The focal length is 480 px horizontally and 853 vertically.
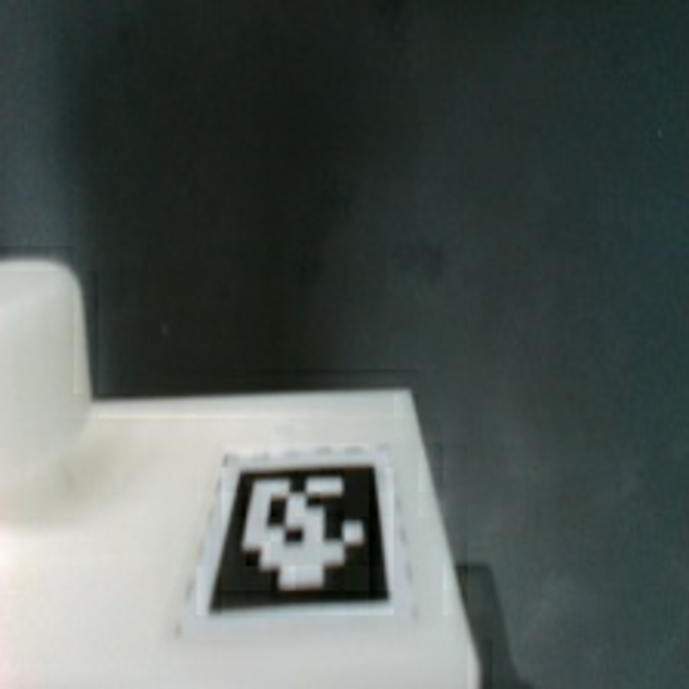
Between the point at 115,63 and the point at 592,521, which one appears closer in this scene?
the point at 115,63

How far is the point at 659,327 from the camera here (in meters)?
0.14

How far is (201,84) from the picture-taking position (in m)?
0.12

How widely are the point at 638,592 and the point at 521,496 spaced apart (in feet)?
0.15

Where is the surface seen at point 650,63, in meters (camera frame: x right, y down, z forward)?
(0.081, -0.042, 0.130)

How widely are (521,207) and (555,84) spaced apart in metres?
0.02

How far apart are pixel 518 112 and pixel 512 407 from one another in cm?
4.8

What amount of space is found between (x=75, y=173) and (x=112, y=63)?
0.063ft

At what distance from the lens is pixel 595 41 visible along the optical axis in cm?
12.9

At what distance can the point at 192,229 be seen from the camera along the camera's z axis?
0.13 meters

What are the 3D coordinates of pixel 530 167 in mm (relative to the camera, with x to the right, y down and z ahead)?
(49, -26, 133)

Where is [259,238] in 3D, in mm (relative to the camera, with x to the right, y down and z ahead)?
(-24, -15, 132)

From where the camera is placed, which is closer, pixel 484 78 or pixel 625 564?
pixel 484 78

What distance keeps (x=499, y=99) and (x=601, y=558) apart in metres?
0.09

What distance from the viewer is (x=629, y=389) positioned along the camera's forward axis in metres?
0.15

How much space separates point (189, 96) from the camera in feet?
0.41

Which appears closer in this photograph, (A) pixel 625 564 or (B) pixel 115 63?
(B) pixel 115 63

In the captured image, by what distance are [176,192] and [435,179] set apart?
0.07m

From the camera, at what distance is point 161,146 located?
0.414 ft

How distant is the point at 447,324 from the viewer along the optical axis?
0.456ft

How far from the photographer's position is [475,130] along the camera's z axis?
0.428ft
